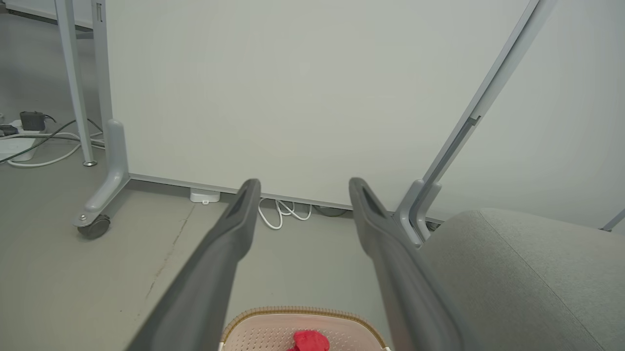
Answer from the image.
depth of the surface at (319, 258) (m) = 0.737
the surface at (480, 78) ↔ the surface at (572, 125) distance (m) = 0.437
closer one (the surface at (436, 209), the surface at (480, 78)) = surface at (480, 78)
the surface at (474, 239) z distance from camera (m) = 0.527
the surface at (474, 239) to the surface at (253, 110) straight line (m) = 0.625
the surface at (572, 125) camera range (m) = 0.774
